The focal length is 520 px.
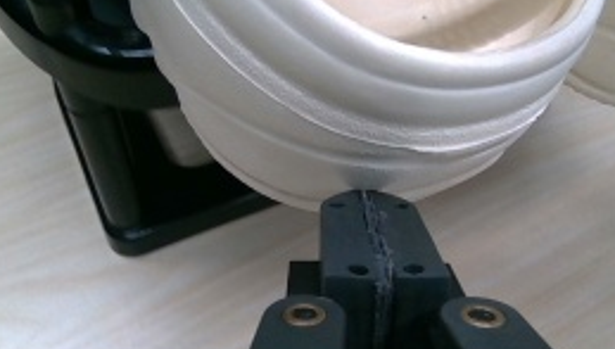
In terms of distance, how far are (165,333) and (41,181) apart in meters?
0.106

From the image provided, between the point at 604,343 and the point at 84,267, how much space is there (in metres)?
0.227

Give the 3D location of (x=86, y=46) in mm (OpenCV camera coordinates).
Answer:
(-63, -37, 152)

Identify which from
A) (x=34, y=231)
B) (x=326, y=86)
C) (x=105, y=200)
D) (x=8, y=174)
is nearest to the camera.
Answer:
(x=326, y=86)

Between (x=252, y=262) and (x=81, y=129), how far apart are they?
0.296ft

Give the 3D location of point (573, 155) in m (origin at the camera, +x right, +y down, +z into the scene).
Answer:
(0.151, -0.011, 0.289)

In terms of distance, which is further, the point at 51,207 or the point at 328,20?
the point at 51,207

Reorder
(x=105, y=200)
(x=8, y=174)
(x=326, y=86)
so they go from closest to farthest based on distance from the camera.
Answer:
(x=326, y=86), (x=105, y=200), (x=8, y=174)

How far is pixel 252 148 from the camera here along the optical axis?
0.340 feet

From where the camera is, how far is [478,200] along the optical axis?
0.262 m

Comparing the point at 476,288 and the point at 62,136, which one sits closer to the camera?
the point at 476,288

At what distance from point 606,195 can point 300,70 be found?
24.6 cm

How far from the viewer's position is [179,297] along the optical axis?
216mm

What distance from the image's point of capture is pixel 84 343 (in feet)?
0.658

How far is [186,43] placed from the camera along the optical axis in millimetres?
91

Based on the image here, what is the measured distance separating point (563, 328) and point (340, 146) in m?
0.175

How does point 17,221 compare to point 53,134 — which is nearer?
point 17,221

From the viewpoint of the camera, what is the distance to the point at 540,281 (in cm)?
23.2

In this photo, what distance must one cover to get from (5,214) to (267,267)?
0.123 metres

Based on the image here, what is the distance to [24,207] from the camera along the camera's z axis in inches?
9.54

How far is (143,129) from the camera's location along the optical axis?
269 millimetres

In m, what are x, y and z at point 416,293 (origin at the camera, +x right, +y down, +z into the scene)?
(0.016, 0.018, 0.075)

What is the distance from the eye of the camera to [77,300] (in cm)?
21.3
